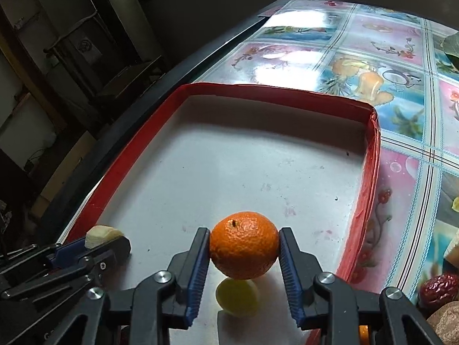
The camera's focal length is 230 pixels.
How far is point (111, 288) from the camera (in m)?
0.145
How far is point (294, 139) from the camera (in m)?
0.180
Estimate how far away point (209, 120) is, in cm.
22.1
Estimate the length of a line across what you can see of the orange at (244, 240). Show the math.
True size ~ 3.4 cm
Endpoints: (244, 211), (244, 279)
Size in the image = 279 - 211 = 68 px
